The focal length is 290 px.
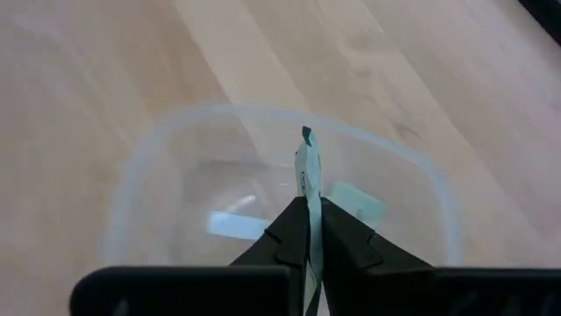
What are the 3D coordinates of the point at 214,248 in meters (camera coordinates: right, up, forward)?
(-0.035, -0.047, 0.150)

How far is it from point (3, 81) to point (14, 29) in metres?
0.037

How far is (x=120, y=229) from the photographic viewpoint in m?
0.149

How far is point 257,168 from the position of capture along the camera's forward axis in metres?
0.173

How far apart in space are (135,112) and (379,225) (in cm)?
16.4

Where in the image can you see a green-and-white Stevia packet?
(308,171)

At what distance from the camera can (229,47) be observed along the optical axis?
19.8cm

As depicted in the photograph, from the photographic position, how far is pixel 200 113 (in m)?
0.178

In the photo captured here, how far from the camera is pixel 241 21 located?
0.208 m

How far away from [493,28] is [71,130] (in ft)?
1.133

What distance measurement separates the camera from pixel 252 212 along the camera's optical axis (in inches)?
6.27

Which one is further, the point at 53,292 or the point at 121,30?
the point at 121,30

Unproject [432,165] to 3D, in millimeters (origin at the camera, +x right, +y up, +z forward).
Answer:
(105, -4, 197)

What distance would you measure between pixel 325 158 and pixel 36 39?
19.5 cm

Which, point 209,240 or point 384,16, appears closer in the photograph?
point 209,240

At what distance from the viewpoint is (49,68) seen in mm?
170

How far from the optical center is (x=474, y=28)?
0.830 feet

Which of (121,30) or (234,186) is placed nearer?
(234,186)
